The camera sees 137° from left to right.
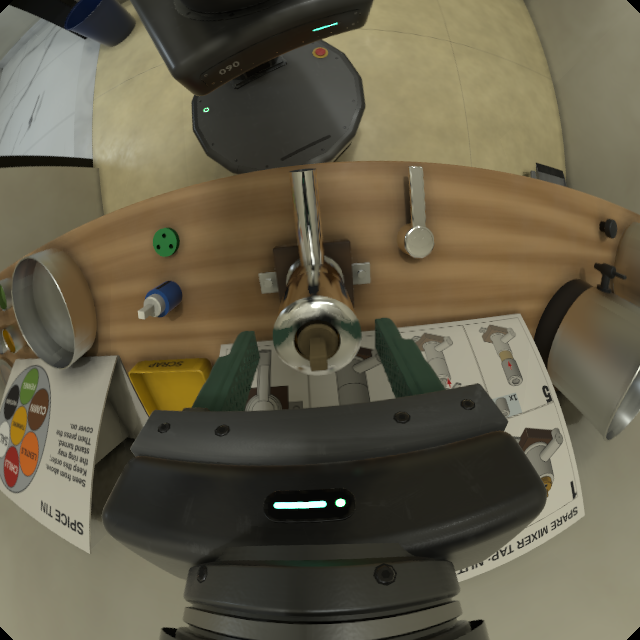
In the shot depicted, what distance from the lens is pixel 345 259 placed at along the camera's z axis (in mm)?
268

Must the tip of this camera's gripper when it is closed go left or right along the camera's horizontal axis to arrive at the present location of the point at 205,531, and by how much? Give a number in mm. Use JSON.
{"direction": "left", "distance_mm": 21}

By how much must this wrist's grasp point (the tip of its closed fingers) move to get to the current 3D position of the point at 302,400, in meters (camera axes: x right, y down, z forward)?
(-0.016, 0.073, 0.109)

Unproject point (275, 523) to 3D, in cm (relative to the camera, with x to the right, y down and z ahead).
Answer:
(-0.9, 4.0, 4.2)

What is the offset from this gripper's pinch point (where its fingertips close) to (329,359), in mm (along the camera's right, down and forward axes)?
(8, 13, -1)

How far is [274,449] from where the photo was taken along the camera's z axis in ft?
0.20

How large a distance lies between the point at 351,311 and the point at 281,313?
0.133ft

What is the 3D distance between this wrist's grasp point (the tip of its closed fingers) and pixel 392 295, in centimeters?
17.3

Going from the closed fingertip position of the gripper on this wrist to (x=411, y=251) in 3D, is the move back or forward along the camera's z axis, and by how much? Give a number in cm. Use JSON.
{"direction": "forward", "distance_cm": 9.6}

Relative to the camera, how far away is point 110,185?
0.86 metres

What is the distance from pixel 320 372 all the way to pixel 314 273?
7.6cm

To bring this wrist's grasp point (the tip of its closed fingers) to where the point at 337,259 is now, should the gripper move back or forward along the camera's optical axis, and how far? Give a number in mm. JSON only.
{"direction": "forward", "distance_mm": 104}

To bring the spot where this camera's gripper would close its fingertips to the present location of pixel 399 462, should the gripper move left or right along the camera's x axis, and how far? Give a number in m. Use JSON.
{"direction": "right", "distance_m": 0.021}

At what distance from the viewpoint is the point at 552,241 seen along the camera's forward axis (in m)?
0.28

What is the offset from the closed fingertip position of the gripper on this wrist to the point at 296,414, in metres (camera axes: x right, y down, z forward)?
(-0.004, 0.015, -0.090)

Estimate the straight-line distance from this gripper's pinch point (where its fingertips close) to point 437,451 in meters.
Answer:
0.12

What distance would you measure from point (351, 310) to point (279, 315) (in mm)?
42

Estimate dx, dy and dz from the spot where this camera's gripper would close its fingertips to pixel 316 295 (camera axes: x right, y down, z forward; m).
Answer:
(0.001, -0.025, -0.012)

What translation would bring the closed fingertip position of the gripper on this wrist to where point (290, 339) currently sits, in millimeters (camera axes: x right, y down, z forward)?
(-15, 0, -7)

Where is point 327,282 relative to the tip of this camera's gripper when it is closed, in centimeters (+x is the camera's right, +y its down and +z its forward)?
(0.8, -3.7, 1.7)
